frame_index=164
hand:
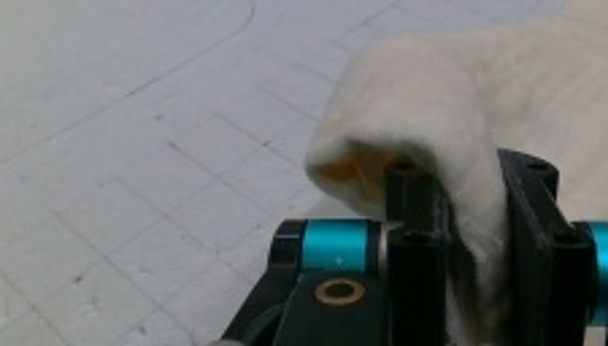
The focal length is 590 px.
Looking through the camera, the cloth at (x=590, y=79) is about 0.190 m away.
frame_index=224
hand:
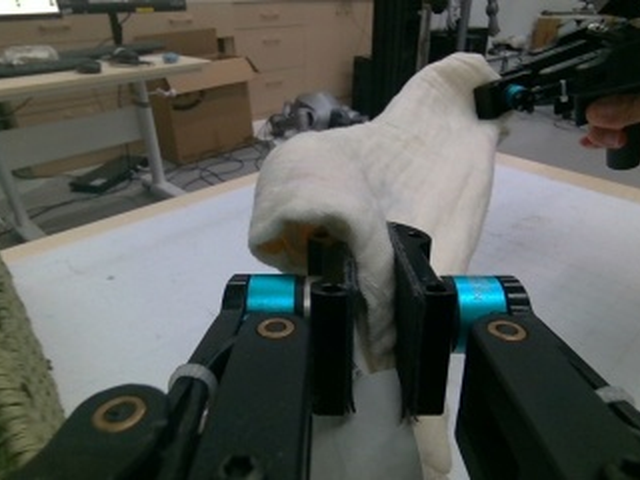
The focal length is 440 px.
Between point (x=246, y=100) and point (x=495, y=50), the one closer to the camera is point (x=246, y=100).
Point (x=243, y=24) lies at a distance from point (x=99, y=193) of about 1.394 m.
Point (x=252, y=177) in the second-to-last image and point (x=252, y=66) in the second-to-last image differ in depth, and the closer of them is point (x=252, y=177) in the second-to-last image.
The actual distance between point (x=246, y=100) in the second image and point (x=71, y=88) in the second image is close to 1.378 m.
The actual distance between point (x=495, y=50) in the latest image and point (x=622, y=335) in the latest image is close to 3.920 m.
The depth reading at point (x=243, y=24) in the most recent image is 2.738 m.
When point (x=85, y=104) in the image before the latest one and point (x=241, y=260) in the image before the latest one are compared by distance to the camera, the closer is point (x=241, y=260) in the image before the latest one.
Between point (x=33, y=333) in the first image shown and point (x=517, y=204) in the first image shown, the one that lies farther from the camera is point (x=33, y=333) in the first image shown.
